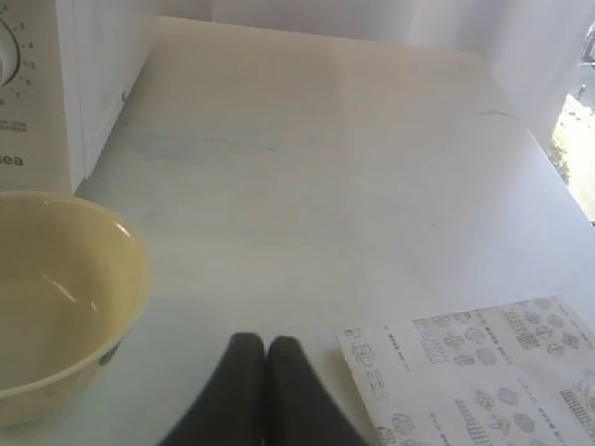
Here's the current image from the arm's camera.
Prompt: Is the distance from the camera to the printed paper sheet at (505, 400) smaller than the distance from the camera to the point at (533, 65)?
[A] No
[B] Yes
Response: B

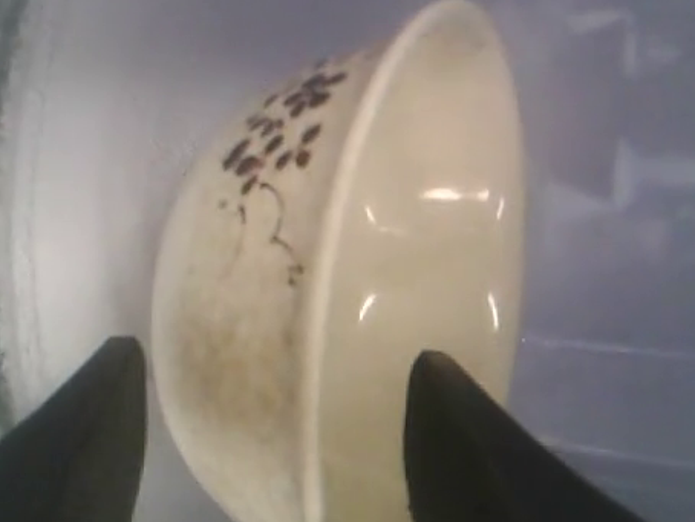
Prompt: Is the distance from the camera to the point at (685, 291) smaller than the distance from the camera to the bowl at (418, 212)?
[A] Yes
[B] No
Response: B

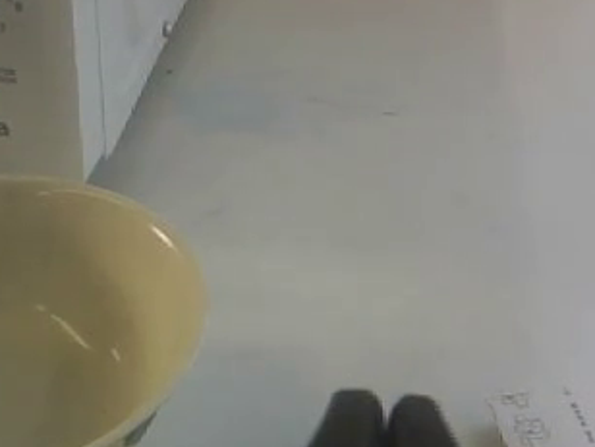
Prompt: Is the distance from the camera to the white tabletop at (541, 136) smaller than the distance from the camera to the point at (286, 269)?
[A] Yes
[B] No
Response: B

